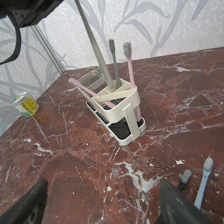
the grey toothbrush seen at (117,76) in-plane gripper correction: 3 centimeters right, then 3 centimeters up
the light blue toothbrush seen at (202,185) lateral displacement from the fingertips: 16 centimeters right
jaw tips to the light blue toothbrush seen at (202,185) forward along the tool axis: 7 centimeters
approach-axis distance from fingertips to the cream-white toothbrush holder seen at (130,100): 16 centimeters
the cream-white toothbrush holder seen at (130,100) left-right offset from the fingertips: 5 centimeters right
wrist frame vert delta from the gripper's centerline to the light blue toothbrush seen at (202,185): 10 centimeters down
